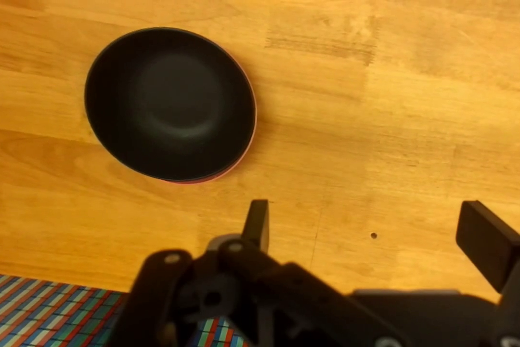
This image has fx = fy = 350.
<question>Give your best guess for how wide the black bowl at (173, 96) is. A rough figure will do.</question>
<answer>About 8 in</answer>
